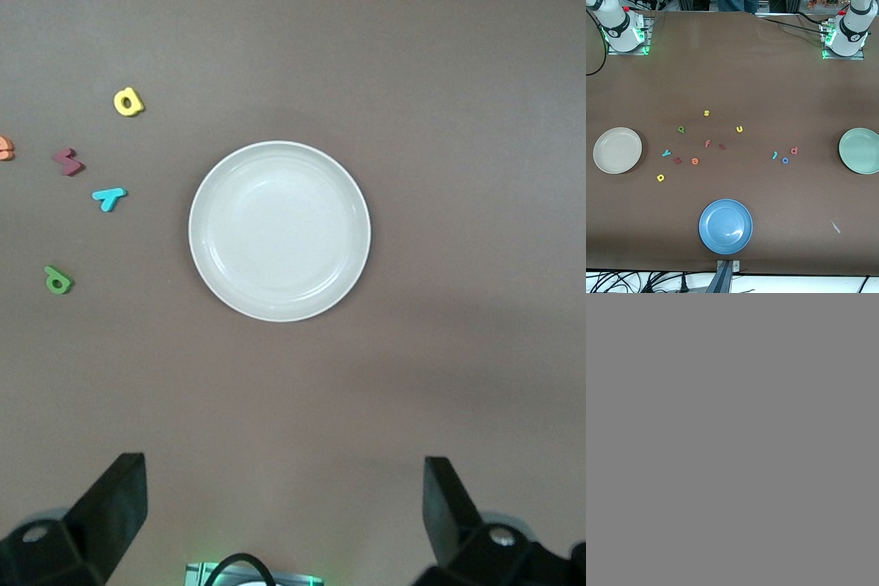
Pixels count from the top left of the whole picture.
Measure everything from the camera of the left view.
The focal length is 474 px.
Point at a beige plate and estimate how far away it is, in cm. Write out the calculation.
Location: (279, 231)
Edge pixels: (188, 231), (371, 231)
Size in the image = 371 - 188 = 183 px
Actual size ≈ 20.1 cm
Distance from the camera = focal length * actual size / size in the image = 474 * 20.1 / 183 = 52.1 cm
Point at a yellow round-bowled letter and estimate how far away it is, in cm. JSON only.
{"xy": [128, 102], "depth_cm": 50.1}
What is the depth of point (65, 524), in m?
0.116
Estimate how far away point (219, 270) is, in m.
0.540
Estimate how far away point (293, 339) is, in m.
0.575
